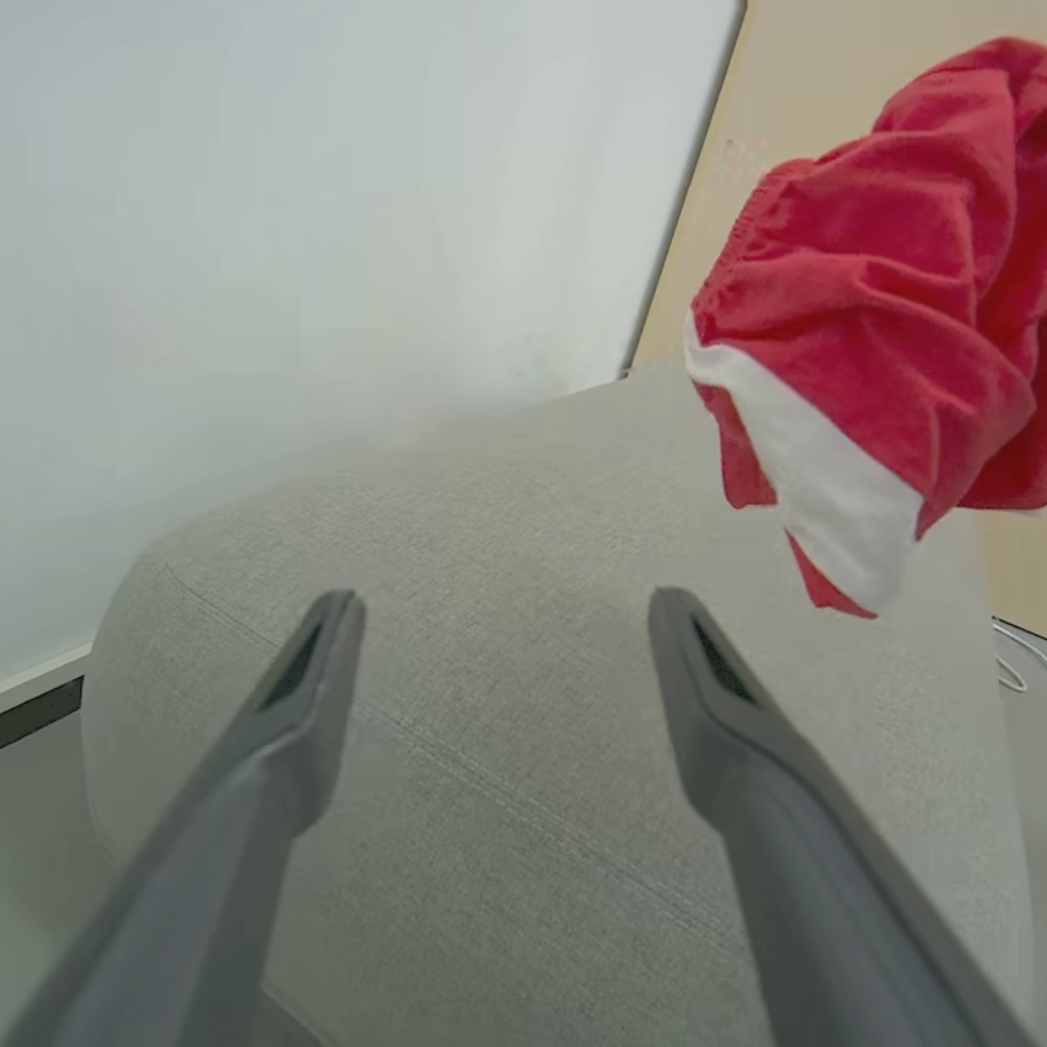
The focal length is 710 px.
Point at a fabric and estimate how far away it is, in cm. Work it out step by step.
Position in the image: (897, 314)
Endpoints: (826, 606), (966, 54)
Span in the image = √((966 − 826)² + (606 − 54)²) = 569 px
True span ≈ 17.8 cm
Distance = focal length × true span ÷ span in the image = 710 × 17.8 ÷ 569 = 22.2 cm
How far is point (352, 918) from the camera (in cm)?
35.6
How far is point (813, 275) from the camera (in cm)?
21.3
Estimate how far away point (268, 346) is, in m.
0.74
